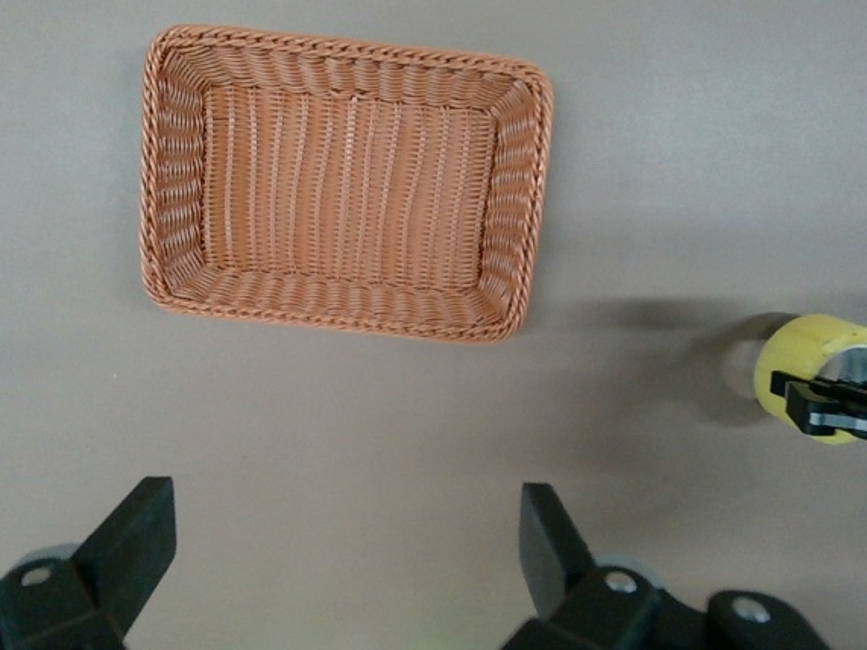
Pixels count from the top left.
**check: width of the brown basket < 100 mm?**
No.

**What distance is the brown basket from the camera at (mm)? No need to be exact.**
~558 mm.

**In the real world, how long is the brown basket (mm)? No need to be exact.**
~340 mm.

